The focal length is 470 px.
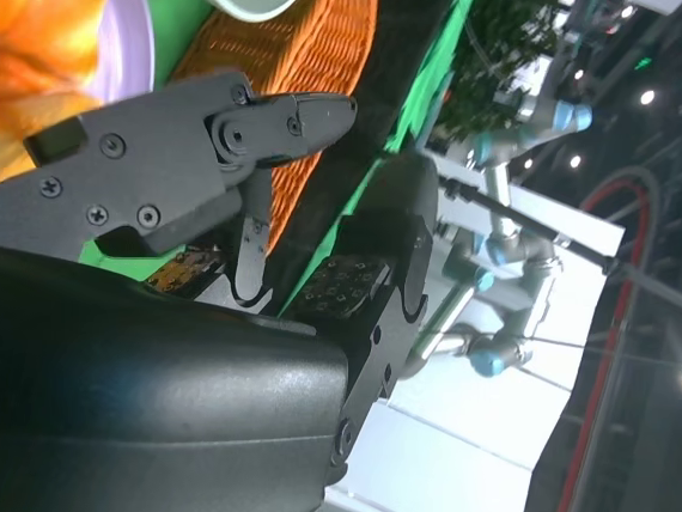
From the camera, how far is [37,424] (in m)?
0.063

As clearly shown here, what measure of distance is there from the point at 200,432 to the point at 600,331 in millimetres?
4752

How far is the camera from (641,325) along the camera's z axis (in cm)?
362.3

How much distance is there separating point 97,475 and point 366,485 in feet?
6.592

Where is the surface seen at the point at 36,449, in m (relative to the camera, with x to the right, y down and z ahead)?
(-0.040, 0.026, 0.063)

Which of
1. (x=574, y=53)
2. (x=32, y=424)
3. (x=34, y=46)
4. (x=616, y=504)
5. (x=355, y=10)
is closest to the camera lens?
(x=32, y=424)

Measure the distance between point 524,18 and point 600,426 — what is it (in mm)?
3523

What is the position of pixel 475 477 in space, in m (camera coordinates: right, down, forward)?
(0.548, 0.903, 1.896)

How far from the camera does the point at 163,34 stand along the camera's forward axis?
0.312 m

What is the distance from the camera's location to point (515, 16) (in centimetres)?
384.4

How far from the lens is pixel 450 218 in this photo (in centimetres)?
204.3

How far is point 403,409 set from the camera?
1.996 m

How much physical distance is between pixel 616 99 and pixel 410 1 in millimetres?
4816

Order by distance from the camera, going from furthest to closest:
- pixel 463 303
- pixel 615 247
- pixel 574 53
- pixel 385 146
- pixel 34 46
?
pixel 574 53 > pixel 615 247 > pixel 463 303 > pixel 385 146 > pixel 34 46

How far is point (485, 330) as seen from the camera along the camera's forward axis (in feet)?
5.920

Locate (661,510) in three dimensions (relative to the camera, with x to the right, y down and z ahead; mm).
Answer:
(2018, 1605, 2903)

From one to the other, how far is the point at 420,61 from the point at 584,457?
388.2 cm

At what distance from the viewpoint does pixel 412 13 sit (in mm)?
997

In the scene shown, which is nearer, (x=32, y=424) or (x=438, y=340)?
(x=32, y=424)

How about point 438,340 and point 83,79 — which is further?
point 438,340

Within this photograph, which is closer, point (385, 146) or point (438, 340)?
point (385, 146)

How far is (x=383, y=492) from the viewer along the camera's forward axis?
73.17 inches

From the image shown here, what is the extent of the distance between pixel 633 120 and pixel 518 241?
13.636 feet
